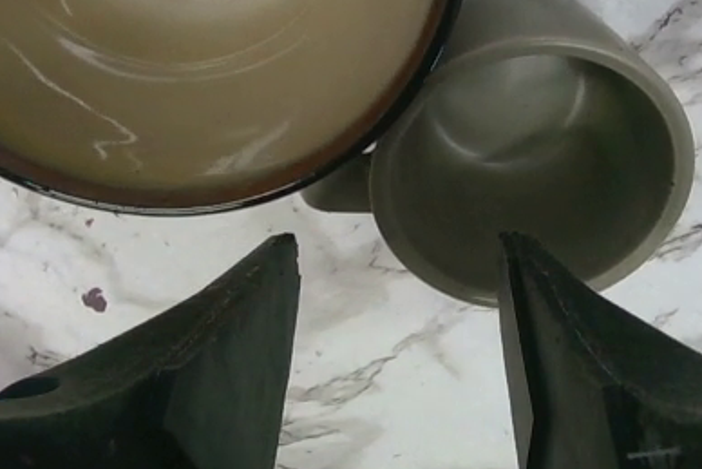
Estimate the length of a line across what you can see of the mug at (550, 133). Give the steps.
Actual span ≈ 6.6 cm
Edge pixels: (428, 282), (625, 43)
Span in the image = sqrt((625 - 428)^2 + (282 - 43)^2) = 310 px
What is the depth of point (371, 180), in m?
0.145
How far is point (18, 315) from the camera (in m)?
0.227
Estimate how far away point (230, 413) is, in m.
0.099
